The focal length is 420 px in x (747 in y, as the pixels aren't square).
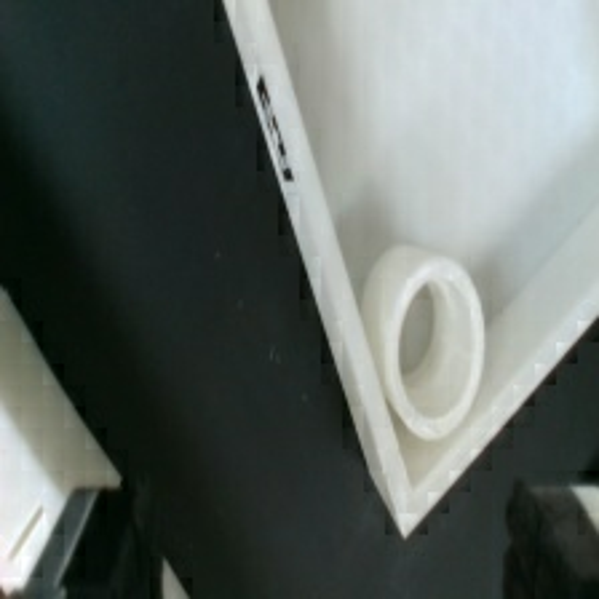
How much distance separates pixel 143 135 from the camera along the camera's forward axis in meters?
0.137

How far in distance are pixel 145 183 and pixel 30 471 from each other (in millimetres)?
58

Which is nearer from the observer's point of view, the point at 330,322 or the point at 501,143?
the point at 330,322

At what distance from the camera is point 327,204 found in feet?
0.491

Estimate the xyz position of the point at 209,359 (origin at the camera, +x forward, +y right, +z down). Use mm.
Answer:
(147, -33, 13)

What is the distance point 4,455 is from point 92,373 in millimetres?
33

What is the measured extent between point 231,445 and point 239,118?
0.064m

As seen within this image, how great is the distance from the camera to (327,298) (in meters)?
0.130

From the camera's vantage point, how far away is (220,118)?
141mm

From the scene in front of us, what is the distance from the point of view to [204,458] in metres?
0.149

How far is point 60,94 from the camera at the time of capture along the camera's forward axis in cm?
13.1

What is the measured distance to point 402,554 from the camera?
168mm

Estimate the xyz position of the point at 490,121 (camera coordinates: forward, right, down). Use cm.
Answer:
(16.0, 7.0, -3.7)

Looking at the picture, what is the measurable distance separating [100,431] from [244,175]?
0.068m

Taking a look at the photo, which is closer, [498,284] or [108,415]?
[108,415]

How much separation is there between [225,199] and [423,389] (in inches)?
3.07

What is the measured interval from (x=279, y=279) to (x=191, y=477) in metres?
0.050

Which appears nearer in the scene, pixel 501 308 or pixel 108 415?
pixel 108 415

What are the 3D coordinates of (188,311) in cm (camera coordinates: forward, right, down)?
(14.4, -3.9, 0.3)

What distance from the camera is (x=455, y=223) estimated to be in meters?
0.160

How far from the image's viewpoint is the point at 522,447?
6.92 inches
